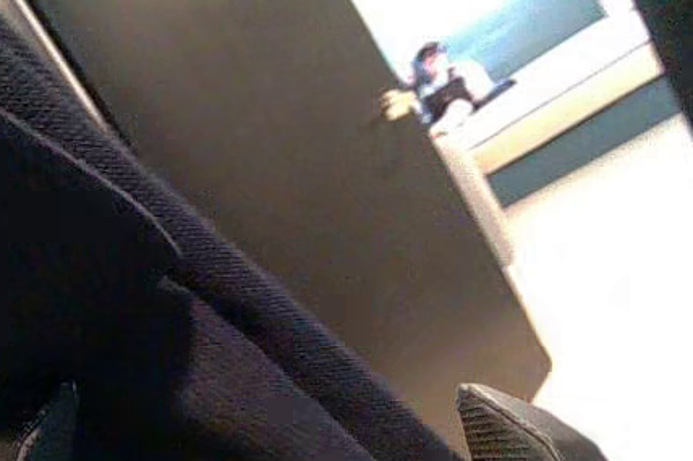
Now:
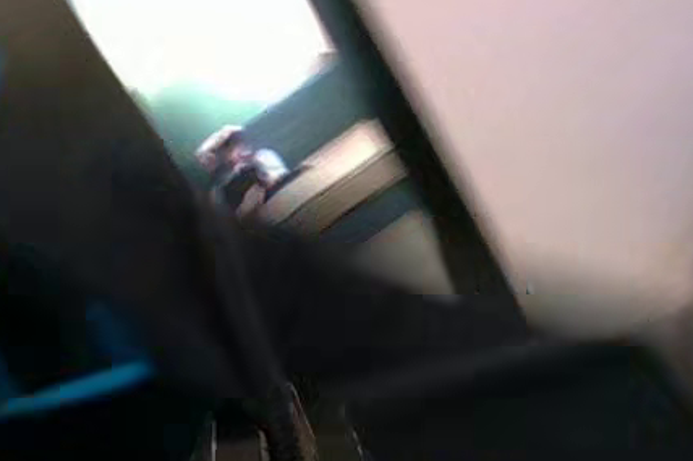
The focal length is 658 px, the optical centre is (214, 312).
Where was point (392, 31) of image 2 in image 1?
out of view
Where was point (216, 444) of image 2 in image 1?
on the gripper
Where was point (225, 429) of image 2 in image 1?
on the gripper
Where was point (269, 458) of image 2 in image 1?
on the gripper
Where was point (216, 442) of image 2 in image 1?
on the gripper
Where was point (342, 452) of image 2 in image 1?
on the gripper
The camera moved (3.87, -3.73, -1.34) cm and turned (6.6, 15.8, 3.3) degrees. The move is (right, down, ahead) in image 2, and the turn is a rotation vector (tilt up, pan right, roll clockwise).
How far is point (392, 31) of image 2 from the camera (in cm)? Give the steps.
Same point in image 1: out of view, so can't triangulate
Depth by eye ≈ 90.2 cm
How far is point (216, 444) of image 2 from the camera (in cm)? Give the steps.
Same point in image 1: it moves with the camera, so can't triangulate
Depth by eye ≈ 8.6 cm
